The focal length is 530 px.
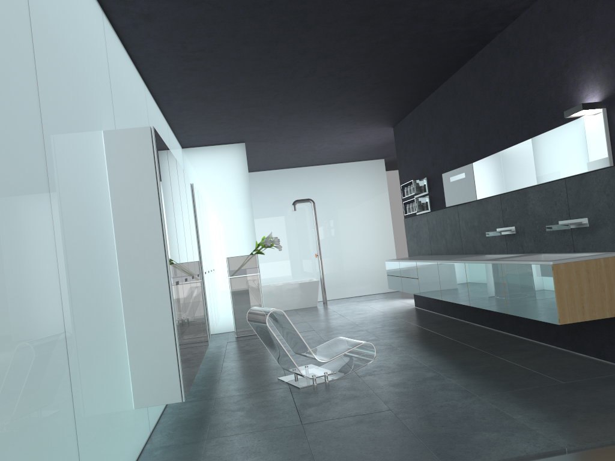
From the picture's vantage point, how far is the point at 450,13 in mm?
5726

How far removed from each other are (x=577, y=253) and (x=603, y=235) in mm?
428

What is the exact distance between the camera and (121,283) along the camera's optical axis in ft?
13.8

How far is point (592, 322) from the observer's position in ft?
17.6

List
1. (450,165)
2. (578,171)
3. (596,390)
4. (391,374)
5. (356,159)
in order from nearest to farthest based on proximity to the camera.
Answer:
(596,390) → (578,171) → (391,374) → (450,165) → (356,159)

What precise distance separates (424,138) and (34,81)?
7.53m

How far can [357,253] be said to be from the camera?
1492 centimetres

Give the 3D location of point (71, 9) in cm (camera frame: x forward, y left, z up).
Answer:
(373, 166, 163)

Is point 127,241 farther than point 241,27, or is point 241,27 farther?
point 241,27

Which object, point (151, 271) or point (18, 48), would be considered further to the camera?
point (151, 271)

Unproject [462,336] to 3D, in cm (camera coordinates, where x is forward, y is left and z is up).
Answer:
(739, -214, -131)

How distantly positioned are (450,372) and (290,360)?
65.4 inches

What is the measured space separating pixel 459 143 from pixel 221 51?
3.88 metres

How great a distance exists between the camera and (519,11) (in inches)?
232

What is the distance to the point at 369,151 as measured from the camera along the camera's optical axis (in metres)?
13.7

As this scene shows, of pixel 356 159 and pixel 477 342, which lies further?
pixel 356 159

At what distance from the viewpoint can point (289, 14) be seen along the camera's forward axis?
5.28 meters

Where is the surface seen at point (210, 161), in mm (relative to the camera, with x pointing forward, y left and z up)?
(10725, 1954, 1631)

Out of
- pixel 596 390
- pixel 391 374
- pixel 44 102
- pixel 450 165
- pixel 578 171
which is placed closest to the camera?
pixel 44 102

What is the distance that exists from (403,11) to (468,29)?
3.67ft

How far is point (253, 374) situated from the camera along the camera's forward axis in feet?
21.6

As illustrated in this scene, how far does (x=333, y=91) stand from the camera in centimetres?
807

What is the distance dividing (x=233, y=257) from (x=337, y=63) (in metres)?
4.38
